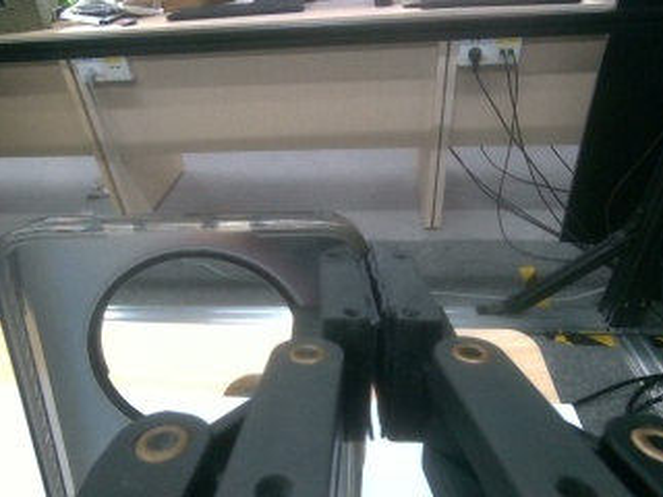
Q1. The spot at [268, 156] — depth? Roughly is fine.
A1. 232 centimetres

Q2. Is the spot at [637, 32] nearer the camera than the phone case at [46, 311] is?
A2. no

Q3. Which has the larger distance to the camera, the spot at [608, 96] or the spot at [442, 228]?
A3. the spot at [442, 228]

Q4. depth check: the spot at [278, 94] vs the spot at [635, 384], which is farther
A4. the spot at [278, 94]

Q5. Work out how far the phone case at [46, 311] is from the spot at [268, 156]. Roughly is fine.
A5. 225 centimetres

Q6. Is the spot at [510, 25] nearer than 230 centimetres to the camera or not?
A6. yes

